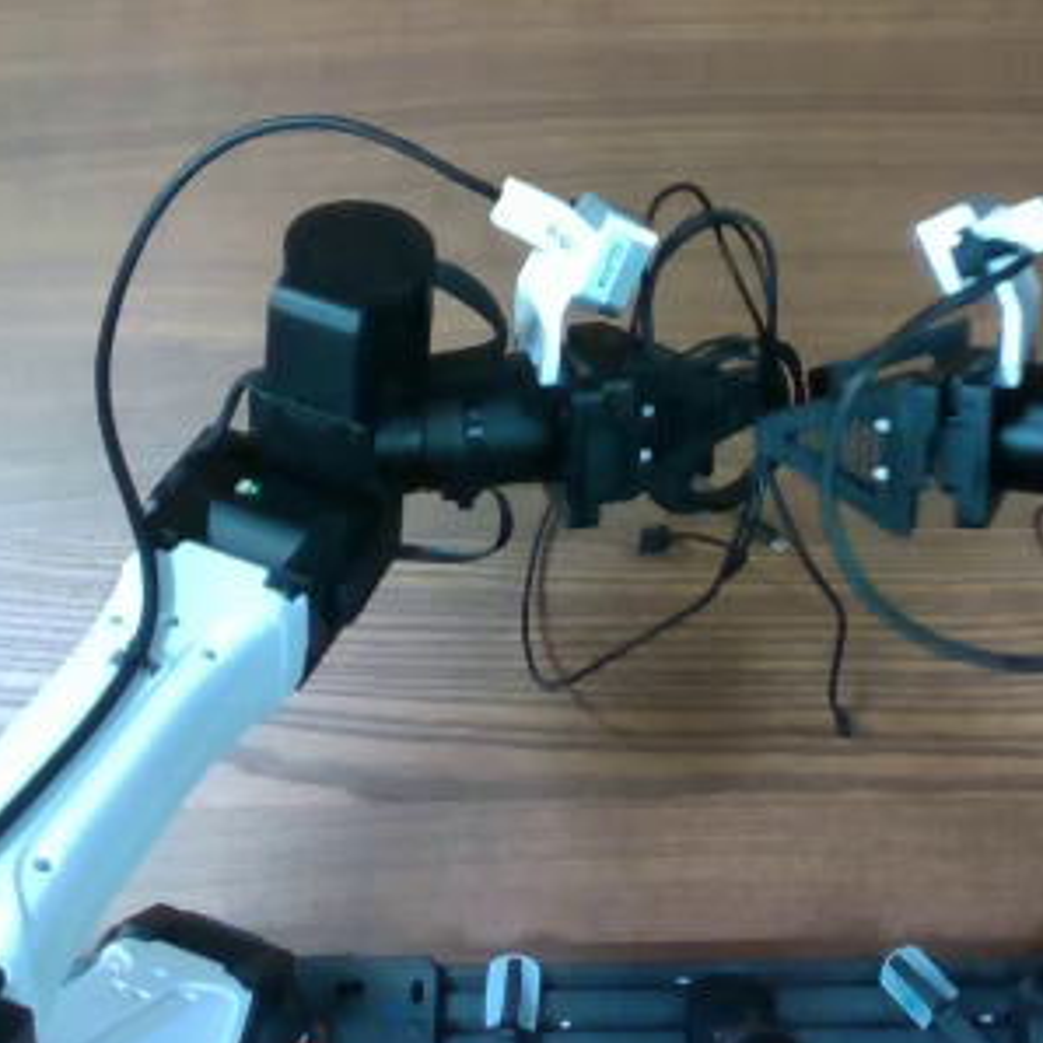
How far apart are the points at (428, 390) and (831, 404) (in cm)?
16.5
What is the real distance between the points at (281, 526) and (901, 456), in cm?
24.6
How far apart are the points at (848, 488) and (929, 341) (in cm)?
11.0
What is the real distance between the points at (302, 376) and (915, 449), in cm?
23.9
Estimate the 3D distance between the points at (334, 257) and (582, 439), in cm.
12.3
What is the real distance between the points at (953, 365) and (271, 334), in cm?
27.1
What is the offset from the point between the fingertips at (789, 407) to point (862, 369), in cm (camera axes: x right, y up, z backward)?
3.7, 1.8, -2.9
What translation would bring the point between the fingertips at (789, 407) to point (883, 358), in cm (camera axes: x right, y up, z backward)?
4.6, 2.3, -2.4
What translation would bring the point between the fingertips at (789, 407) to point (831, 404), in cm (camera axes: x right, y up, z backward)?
1.2, 0.1, 6.3
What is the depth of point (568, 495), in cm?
65.7
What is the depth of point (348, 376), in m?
0.58
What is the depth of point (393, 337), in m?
0.60
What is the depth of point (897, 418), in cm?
63.7
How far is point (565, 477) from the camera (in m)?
0.66
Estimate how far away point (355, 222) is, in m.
0.61
